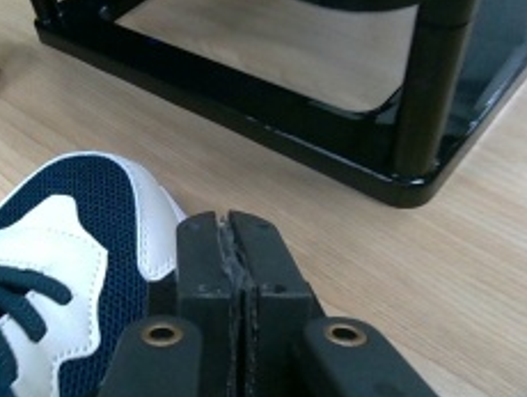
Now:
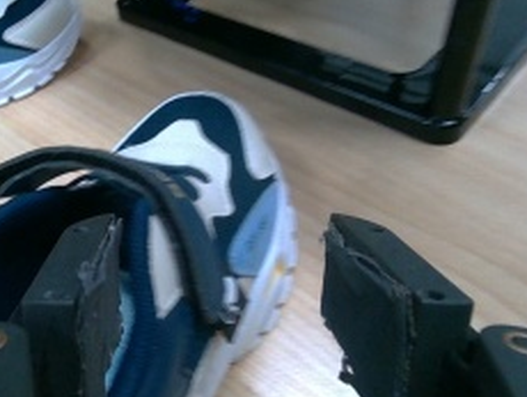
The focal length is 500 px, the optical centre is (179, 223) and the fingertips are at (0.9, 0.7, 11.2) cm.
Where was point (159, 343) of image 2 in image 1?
out of view
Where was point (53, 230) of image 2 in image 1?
out of view
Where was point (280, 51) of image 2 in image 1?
[218, 83]
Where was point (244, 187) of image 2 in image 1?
[124, 299]
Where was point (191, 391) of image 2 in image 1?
out of view
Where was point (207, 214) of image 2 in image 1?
[51, 360]
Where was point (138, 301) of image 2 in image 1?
out of view
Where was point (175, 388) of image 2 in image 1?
out of view
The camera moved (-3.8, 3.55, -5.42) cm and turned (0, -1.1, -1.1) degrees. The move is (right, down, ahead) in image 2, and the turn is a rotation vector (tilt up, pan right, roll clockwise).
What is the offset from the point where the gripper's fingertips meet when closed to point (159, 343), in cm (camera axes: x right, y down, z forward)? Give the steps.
Match in image 1: out of view, so can't triangulate
Depth ≈ 12.4 cm
Right of the camera = (x − centre x) × depth ÷ focal length = (159 − 179) × 12.4 ÷ 500 = -0.5 cm
Down from the camera = (y − centre y) × depth ÷ focal length = (343 − 223) × 12.4 ÷ 500 = 3.0 cm
From the fingertips = (right, down, depth) − fingertips = (-0.5, 3.0, 12.4) − (0.9, 0.7, 11.2) = (-1.4, 2.3, 1.2) cm
Between the fingers? no
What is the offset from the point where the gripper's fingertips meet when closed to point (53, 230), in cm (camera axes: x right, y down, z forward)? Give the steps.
Match in image 1: out of view, so can't triangulate
Depth ≈ 15.2 cm
Right of the camera = (x − centre x) × depth ÷ focal length = (53 − 179) × 15.2 ÷ 500 = -3.8 cm
Down from the camera = (y − centre y) × depth ÷ focal length = (230 − 223) × 15.2 ÷ 500 = 0.2 cm
From the fingertips = (right, down, depth) − fingertips = (-3.8, 0.2, 15.2) − (0.9, 0.7, 11.2) = (-4.7, -0.5, 4.0) cm
Between the fingers? no
